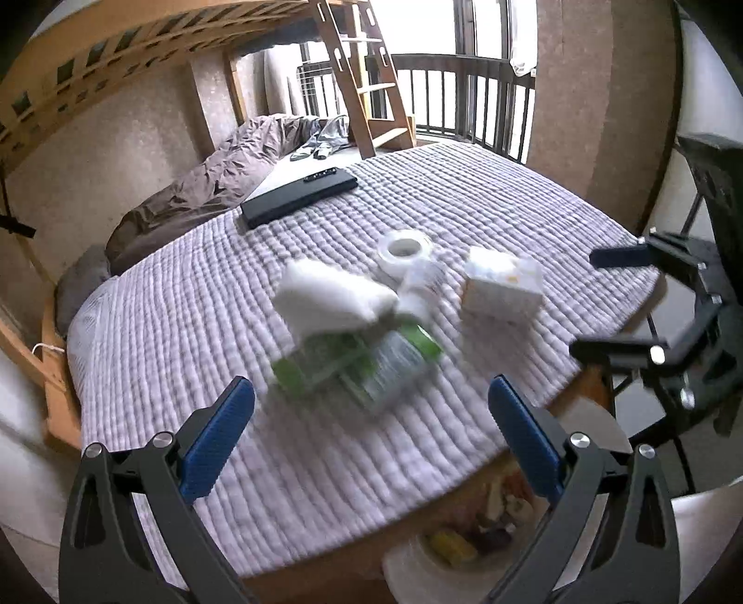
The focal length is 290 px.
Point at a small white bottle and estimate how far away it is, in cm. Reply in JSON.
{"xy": [419, 294], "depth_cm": 19.3}
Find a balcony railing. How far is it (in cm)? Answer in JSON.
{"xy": [460, 97], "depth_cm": 147.5}
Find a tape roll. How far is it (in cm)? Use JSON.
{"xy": [398, 248], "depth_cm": 25.4}
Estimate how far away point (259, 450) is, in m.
0.155
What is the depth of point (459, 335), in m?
0.198
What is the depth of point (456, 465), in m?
0.141
